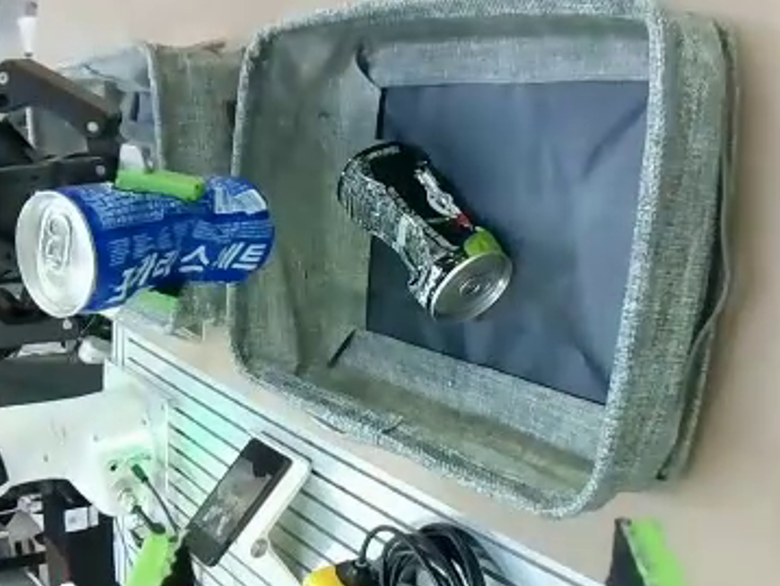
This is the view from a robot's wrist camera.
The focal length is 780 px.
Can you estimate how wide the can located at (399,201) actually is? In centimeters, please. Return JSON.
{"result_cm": 4.4}
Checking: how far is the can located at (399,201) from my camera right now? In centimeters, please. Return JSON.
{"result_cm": 43.2}
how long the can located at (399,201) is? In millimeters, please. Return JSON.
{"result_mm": 115}
